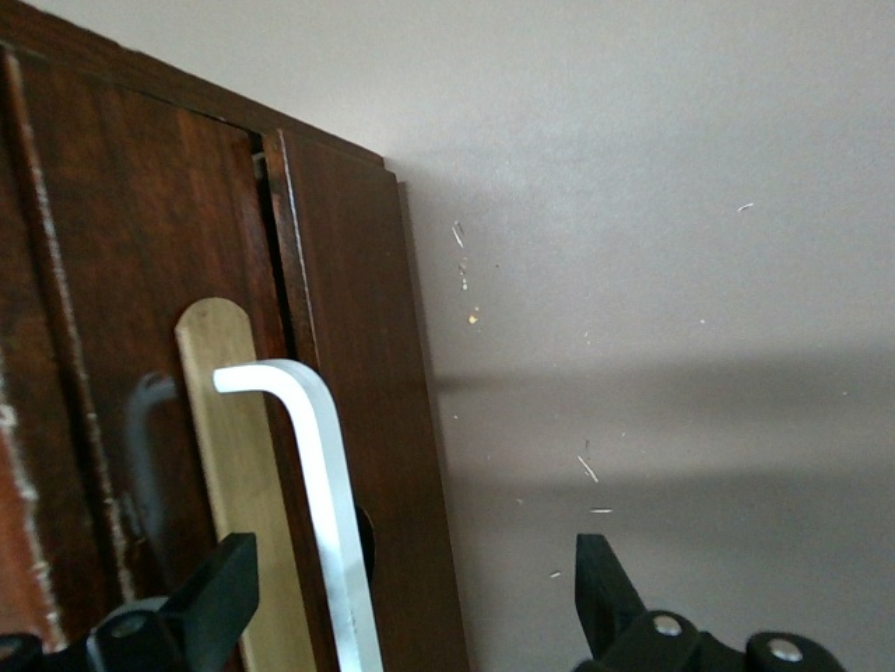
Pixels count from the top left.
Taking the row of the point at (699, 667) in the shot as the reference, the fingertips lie above it.
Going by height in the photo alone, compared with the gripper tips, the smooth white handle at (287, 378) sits higher.
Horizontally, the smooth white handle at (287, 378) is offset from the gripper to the left.
